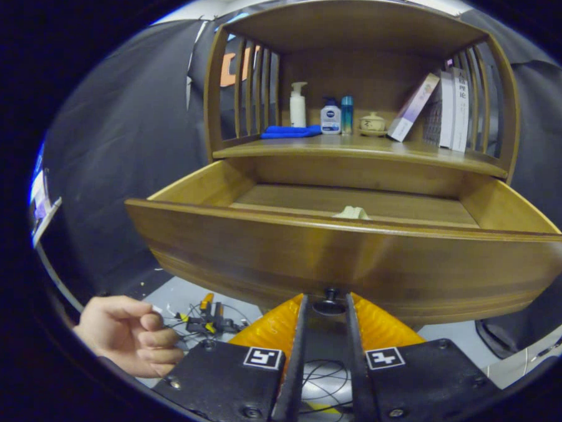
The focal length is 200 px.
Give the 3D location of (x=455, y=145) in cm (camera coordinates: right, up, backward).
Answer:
(38.2, 18.5, -31.6)

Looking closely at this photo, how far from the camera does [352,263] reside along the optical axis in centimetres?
12.0

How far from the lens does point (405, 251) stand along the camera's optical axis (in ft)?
0.333

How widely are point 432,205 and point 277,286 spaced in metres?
0.342

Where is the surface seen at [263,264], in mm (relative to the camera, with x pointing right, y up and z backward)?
(-15, -48, -155)

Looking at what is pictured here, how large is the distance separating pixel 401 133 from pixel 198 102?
42.34 inches

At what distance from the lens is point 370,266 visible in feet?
0.382

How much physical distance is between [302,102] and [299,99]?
0.014 metres

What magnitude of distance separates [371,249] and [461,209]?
1.150 ft

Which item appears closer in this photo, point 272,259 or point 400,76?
point 272,259

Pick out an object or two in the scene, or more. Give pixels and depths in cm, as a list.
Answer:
- dark knob (330, 295): 13.6 cm

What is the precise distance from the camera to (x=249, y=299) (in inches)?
7.80

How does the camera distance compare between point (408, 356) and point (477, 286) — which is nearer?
point (408, 356)

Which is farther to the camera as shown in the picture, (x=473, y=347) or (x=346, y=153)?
(x=473, y=347)

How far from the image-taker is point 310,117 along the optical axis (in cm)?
57.9

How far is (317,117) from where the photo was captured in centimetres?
57.0

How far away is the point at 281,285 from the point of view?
0.527 ft

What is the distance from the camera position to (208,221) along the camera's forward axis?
0.511 feet
